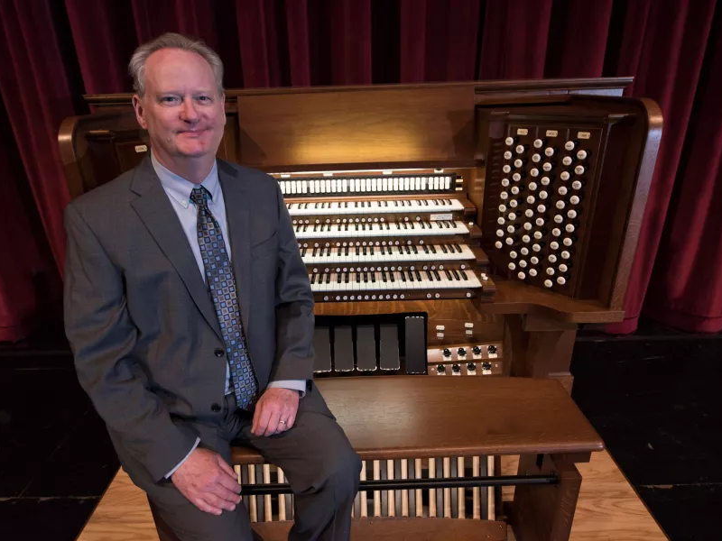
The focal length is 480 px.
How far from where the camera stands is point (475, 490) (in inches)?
80.3

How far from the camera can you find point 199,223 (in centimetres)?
139

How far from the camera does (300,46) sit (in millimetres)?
2683

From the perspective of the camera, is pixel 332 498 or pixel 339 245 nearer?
pixel 332 498

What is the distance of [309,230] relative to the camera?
229cm

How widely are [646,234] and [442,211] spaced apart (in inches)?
69.3

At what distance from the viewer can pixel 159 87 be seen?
4.05 ft

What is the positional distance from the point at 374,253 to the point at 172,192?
1104mm

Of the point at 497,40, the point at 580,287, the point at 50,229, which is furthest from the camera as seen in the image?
the point at 50,229

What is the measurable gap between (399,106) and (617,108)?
93 cm

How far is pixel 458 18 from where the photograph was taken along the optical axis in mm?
2727

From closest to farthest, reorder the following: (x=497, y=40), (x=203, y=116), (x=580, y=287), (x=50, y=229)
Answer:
1. (x=203, y=116)
2. (x=580, y=287)
3. (x=497, y=40)
4. (x=50, y=229)

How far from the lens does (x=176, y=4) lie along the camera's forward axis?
2627 millimetres

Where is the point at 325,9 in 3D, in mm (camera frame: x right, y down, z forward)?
(-210, -1524, 2782)

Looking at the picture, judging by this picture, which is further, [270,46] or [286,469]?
[270,46]

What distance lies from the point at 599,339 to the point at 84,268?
130 inches

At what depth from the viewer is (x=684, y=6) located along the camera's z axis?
8.80ft

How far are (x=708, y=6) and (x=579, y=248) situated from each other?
1.78m

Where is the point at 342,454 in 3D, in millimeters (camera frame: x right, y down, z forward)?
(-56, 546, 1413)

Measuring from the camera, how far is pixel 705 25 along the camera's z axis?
2.74m

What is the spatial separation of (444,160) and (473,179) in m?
0.18

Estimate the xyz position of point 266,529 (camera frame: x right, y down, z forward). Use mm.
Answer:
(-383, 1052, 1925)

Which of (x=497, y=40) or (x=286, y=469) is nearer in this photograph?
(x=286, y=469)
